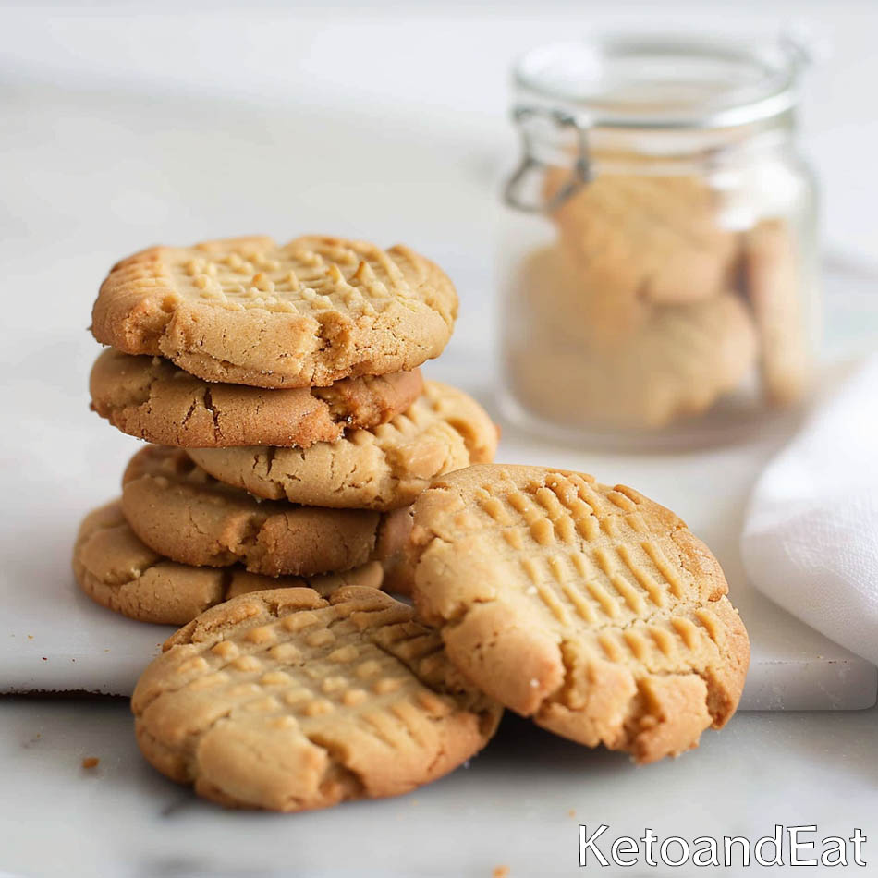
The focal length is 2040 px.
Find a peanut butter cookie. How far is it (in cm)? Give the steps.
Position in the image: (239, 406)
Opposite edges: (92, 400), (406, 408)
Span in the image = sqrt((406 - 92)**2 + (408 - 400)**2) = 314 px
Real span ~ 6.7 cm
Depth = focal length * real span / span in the image = 2040 * 6.7 / 314 = 43.5 cm
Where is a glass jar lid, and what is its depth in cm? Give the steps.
Position in the image: (664, 81)
Opposite edges: (517, 79), (797, 79)
Span in the image = 797 - 517 = 280 px
Real span ~ 7.9 cm
Depth = focal length * real span / span in the image = 2040 * 7.9 / 280 = 57.6 cm
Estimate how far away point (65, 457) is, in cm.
54.3
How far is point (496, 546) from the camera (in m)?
0.423
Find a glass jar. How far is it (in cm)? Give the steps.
Position in the image: (656, 241)
Opposite edges: (645, 444), (667, 39)
Span in the image = sqrt((667 - 645)**2 + (444 - 39)**2) = 406 px
Real span ~ 11.0 cm
Depth = focal length * real span / span in the image = 2040 * 11.0 / 406 = 55.3 cm
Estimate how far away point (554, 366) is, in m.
0.562
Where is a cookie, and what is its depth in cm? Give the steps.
Position in the image: (306, 701)
Opposite edges: (131, 704), (492, 701)
Span in the image = sqrt((492 - 131)**2 + (704 - 701)**2) = 361 px
Real span ~ 7.2 cm
Depth = focal length * real span / span in the image = 2040 * 7.2 / 361 = 40.7 cm
